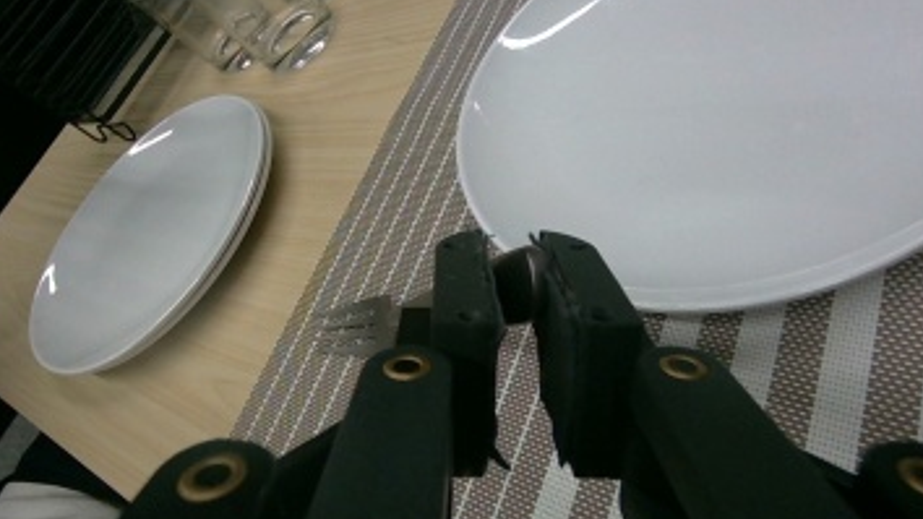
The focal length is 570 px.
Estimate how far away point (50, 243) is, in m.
0.476
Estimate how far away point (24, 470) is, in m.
0.411
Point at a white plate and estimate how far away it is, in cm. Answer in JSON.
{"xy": [152, 233], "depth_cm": 38.4}
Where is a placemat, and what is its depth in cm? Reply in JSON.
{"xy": [874, 363], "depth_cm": 15.5}
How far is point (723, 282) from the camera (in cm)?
17.0
